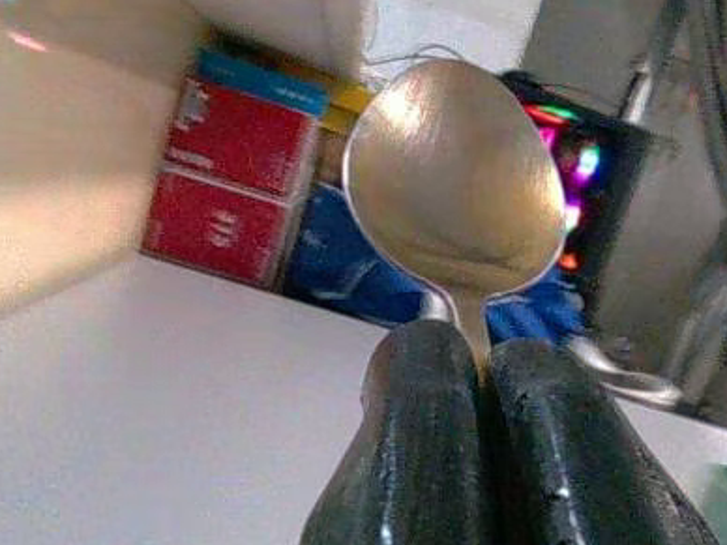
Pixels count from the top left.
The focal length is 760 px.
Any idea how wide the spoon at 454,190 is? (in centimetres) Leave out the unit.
4.3
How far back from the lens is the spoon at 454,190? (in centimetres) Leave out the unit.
13.1
